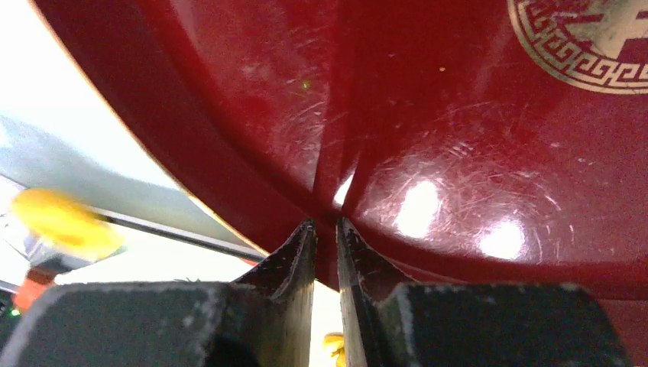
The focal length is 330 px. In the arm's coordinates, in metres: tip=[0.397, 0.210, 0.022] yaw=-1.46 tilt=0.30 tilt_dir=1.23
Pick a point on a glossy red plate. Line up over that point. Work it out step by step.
Glossy red plate: at (458, 138)
Going straight down, the gripper lands at: (325, 222)
Offset right in the image ~ 0.044 m
Offset up in the image ~ 0.053 m
Image right, in the arm's axes = (cos(yaw), sin(yaw)) = (cos(-1.46), sin(-1.46)) = (0.111, -0.994)
Image up, in the arm's axes = (-sin(yaw), cos(yaw)) = (0.994, 0.111)
Move = offset right * image right + offset up * image up = 0.044 * (0.111, -0.994) + 0.053 * (0.994, 0.111) = (0.058, -0.038) m
Goal = tip + move = (0.397, 0.210) + (0.058, -0.038) = (0.455, 0.172) m
Length of the move = sqrt(0.058**2 + (-0.038)**2) = 0.069 m
Lined up to begin with (within 0.02 m)? 0.069 >= 0.02, so no
